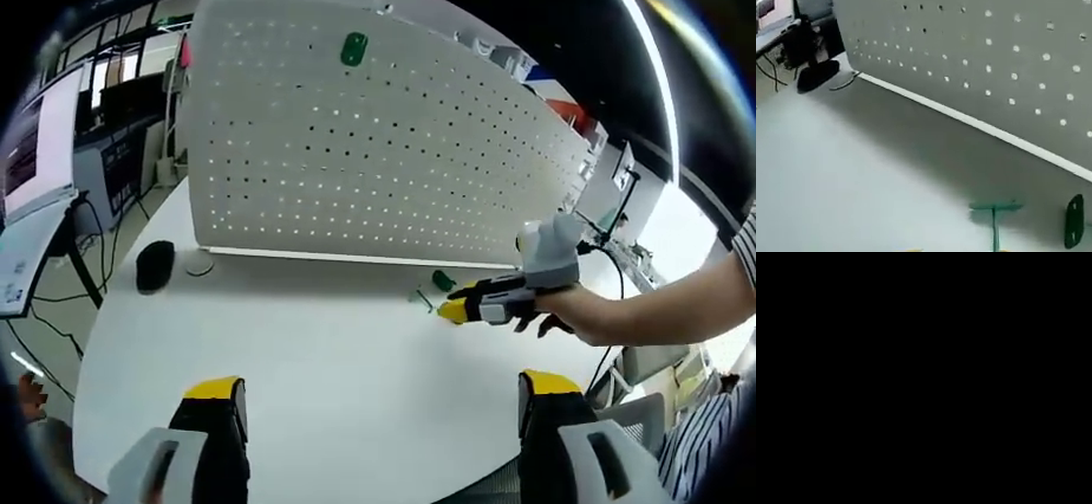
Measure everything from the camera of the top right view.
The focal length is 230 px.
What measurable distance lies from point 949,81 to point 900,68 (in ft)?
0.28

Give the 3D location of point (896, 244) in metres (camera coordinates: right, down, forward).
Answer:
(-0.024, 0.092, 0.164)

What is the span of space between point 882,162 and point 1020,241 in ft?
0.50

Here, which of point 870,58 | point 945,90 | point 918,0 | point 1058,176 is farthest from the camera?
point 870,58

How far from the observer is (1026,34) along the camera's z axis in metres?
0.15

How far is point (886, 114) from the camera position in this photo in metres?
0.30

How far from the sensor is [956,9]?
0.603ft

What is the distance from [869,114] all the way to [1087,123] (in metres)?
0.26

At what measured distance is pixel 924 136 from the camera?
0.26 metres

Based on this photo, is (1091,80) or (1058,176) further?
(1058,176)

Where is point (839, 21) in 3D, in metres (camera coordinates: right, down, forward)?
(-0.148, -0.178, 0.349)

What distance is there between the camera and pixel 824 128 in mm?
304

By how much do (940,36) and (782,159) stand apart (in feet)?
0.83

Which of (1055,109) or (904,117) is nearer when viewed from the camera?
(1055,109)

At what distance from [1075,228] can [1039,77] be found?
0.395 feet

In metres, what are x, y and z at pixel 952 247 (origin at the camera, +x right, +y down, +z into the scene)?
(0.019, 0.090, 0.155)

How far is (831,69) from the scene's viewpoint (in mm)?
438

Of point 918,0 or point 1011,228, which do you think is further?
point 918,0

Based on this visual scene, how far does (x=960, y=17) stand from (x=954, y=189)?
15.2 centimetres

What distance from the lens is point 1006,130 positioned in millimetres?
221

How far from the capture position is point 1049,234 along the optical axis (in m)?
0.14

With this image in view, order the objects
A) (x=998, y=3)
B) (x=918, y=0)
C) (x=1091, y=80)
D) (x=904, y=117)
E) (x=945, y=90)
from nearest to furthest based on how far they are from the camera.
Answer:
1. (x=1091, y=80)
2. (x=998, y=3)
3. (x=918, y=0)
4. (x=945, y=90)
5. (x=904, y=117)

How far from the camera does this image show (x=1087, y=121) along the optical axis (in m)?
0.15
